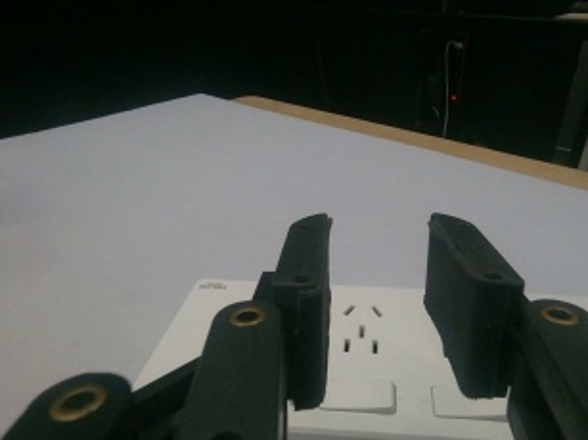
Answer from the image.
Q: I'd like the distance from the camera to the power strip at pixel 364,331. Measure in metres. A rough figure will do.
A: Approx. 0.20 metres.
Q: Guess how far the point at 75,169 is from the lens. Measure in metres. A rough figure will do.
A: Approx. 0.46 metres.
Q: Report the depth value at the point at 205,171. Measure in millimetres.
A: Approx. 440 millimetres.
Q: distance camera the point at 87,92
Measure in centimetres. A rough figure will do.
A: Approx. 85 centimetres.
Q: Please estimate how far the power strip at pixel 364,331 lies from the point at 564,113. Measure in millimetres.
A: Approx. 1905 millimetres.
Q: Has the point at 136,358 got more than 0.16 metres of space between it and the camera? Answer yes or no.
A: Yes.
